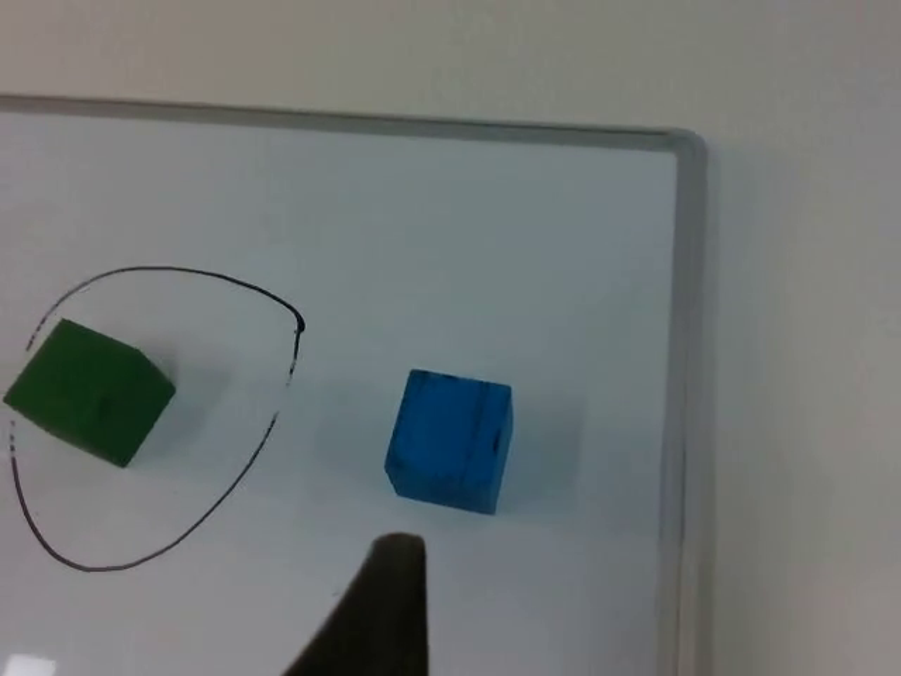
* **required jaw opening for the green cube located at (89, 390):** 6.5 cm
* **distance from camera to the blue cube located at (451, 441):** 37.8 cm
